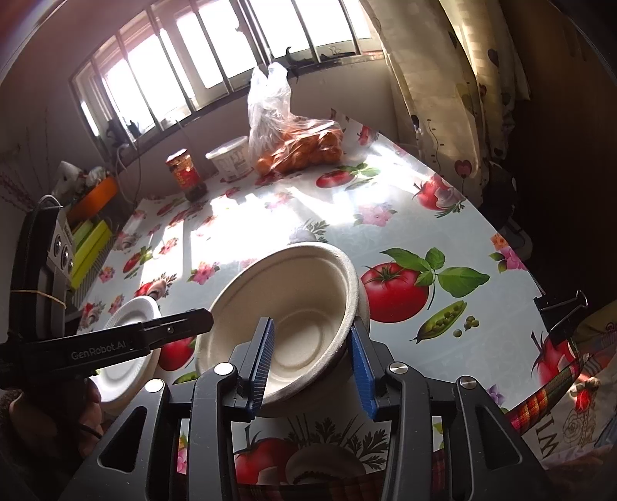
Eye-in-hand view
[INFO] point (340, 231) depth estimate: 28.9 centimetres
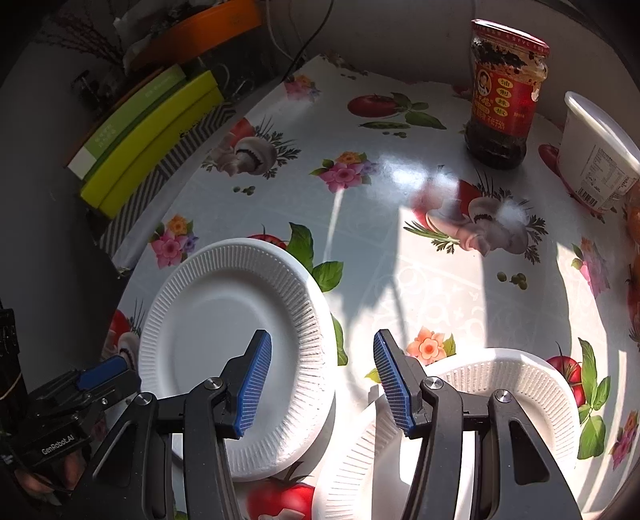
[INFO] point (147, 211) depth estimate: 29.7 centimetres
